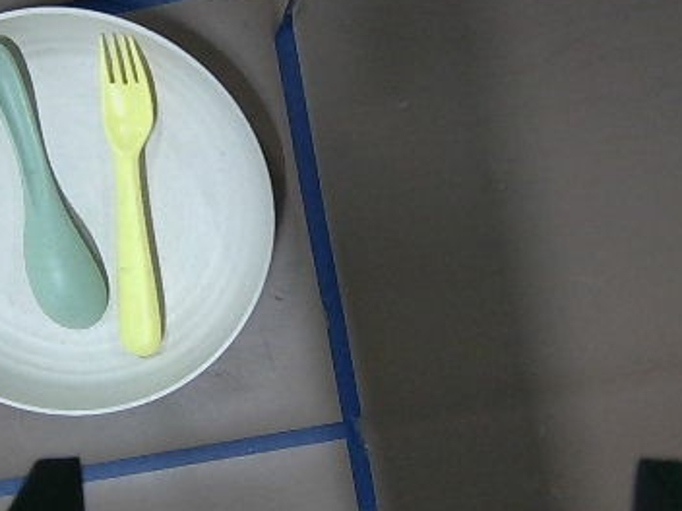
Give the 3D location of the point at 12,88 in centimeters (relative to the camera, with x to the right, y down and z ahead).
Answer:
(-15.5, -7.9, 41.4)

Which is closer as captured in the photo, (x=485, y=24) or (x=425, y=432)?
(x=485, y=24)

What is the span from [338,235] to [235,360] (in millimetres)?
87

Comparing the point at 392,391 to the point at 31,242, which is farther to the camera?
the point at 392,391

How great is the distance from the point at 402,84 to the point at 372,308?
0.382 ft

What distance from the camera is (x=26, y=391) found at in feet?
1.50

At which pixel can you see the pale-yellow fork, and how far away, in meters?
(132,208), 0.435 meters

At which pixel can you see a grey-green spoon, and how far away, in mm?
(43, 208), 435 mm

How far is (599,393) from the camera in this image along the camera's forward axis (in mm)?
494

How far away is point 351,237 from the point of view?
1.516ft

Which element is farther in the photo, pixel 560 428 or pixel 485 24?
pixel 560 428

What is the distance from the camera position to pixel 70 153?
17.17 inches

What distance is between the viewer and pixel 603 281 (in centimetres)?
47.6

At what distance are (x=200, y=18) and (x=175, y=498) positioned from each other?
257 mm

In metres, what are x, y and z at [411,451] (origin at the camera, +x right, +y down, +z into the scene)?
(0.037, 0.104, 0.496)

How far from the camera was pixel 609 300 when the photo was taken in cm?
47.9

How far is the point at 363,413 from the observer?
488mm

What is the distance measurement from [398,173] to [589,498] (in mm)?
210

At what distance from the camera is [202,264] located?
456mm
